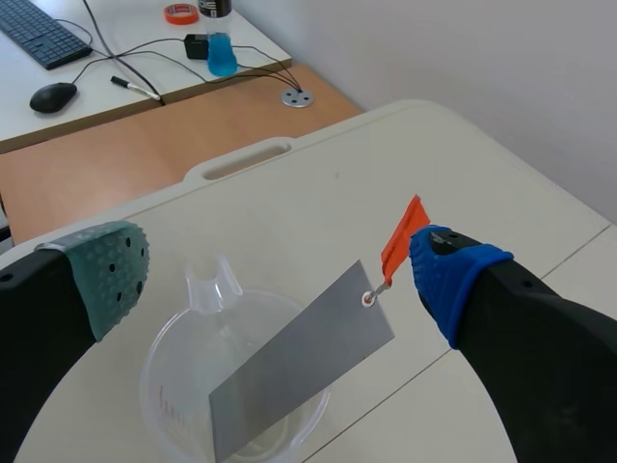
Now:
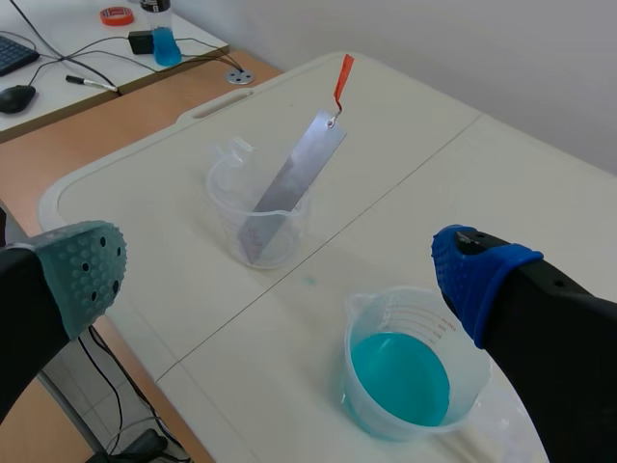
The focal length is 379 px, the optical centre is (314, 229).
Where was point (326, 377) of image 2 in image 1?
out of view
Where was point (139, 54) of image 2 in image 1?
[193, 59]
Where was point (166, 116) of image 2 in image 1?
[205, 136]
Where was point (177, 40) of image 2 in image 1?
[235, 48]
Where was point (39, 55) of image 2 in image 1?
[91, 50]
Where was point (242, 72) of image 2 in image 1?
[300, 93]
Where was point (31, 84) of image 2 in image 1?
[74, 82]
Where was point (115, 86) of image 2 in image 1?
[158, 94]
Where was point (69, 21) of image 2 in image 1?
[132, 16]
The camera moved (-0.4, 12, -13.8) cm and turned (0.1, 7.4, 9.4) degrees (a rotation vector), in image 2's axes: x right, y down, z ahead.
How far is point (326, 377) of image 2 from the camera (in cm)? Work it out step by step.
Same point in image 1: out of view, so can't triangulate
Estimated depth ≈ 30.9 cm
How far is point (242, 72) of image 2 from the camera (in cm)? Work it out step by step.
Same point in image 1: (300, 93)
Lens distortion: small
Without the rotation = (300, 93) rotated by (-0.1, -7.4, -9.4) degrees = (228, 100)
Disparity in y = 100 − 72 = 28 px
Pixels from centre = 100 − 229 = -129 px
Depth = (focal length × move down − pixels from centre × move ahead) / disparity = (379 × 12 − (-129) × (-13.8)) / 28 = (4548 − 1780.2) / 28 = 2767.8 / 28 = 98.9 cm
